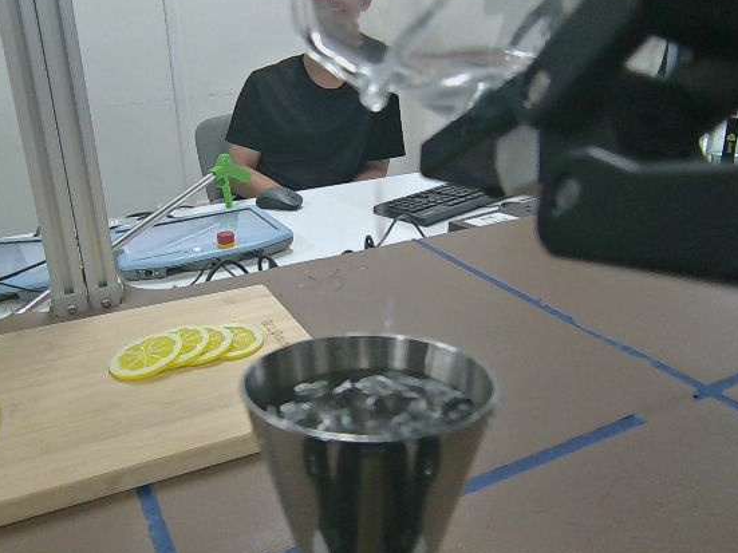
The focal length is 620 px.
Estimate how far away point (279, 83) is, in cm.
173.4
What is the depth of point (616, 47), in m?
0.088
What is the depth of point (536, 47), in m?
0.106
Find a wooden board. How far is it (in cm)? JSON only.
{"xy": [83, 434], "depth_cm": 41.2}
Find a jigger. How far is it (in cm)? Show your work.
Pixel: (366, 500)
Edges: (264, 457), (472, 457)
Size in pixels = 472 - 264 = 208 px
True size: about 3.6 cm
Distance from the camera = focal length * true size / size in pixels = 620 * 3.6 / 208 = 10.7 cm
